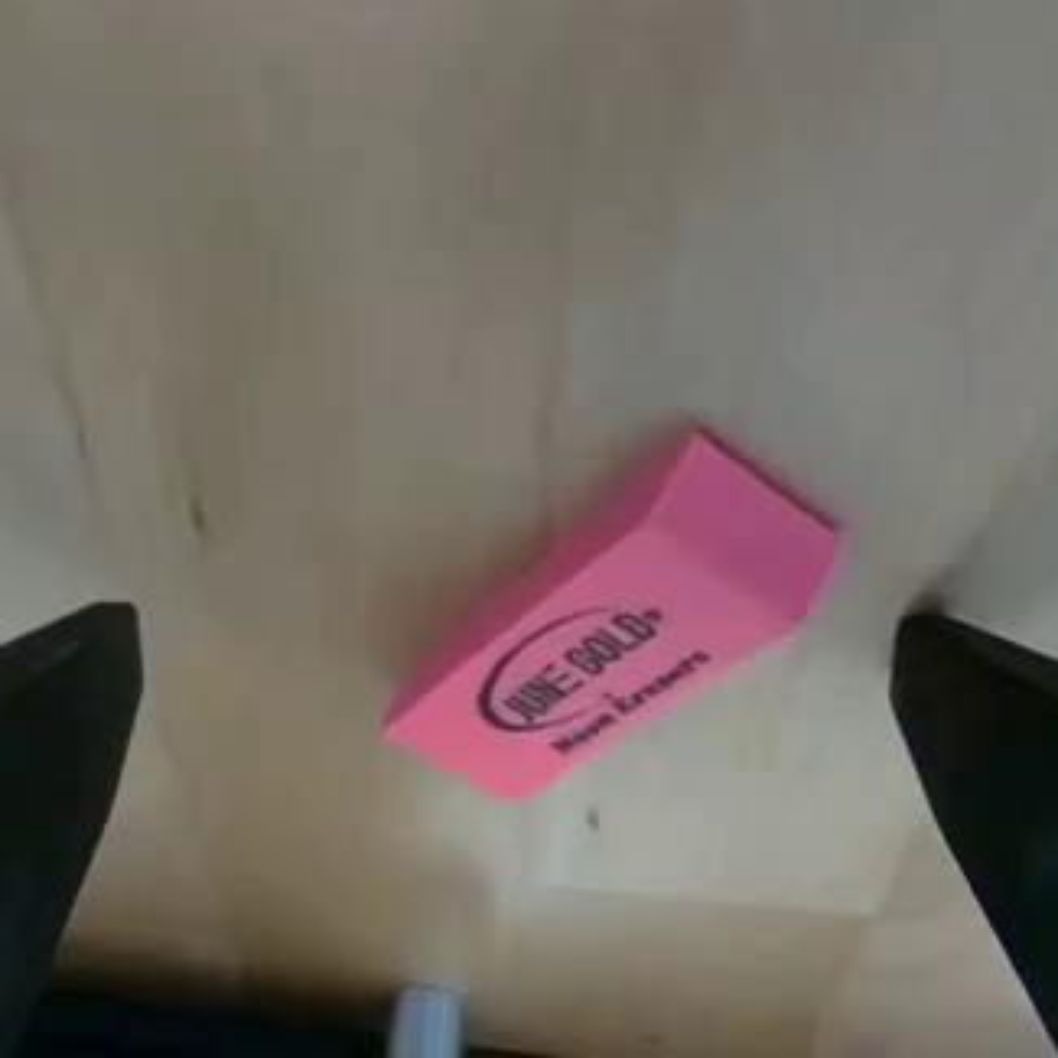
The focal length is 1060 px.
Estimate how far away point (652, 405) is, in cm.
9.3
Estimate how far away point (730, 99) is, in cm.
7.5
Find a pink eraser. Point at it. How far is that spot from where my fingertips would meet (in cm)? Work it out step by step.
Where the fingertips would meet: pixel (524, 667), depth ≈ 11.0 cm
Pink eraser: pixel (613, 642), depth ≈ 10.4 cm
Forward = object depth − fingertip depth = 10.4 − 11.0 = -0.6 cm
Right of the fingertips ≈ 0.8 cm
Down from the fingertips ≈ -0.3 cm
Distance = √(forward² + right² + down²) = √((-0.6)² + 0.8² + (-0.3)²) = 1.0 cm
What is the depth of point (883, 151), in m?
0.076
